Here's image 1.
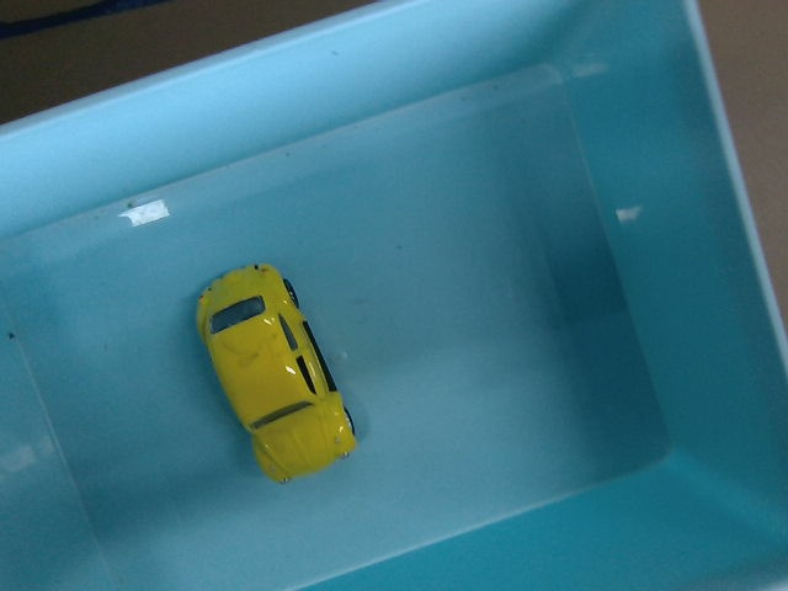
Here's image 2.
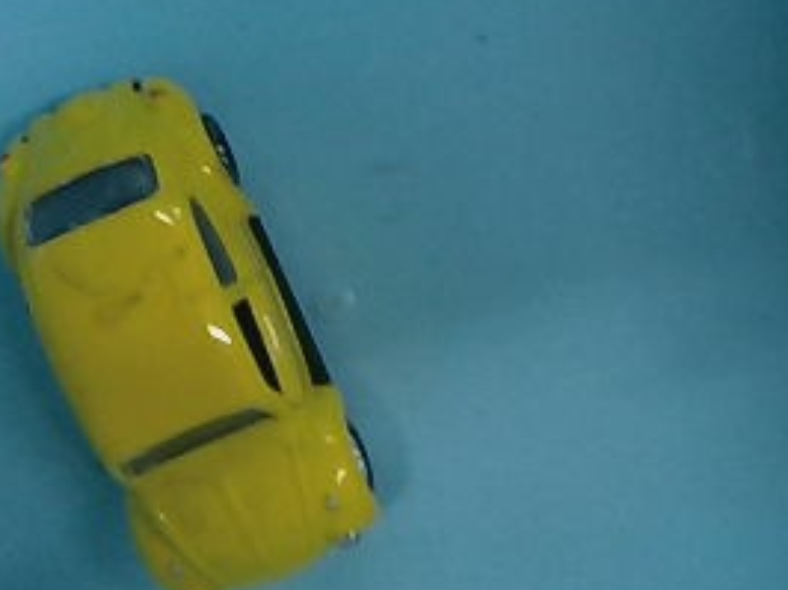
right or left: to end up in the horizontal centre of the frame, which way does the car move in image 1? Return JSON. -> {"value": "right"}
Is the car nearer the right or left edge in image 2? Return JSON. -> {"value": "left"}
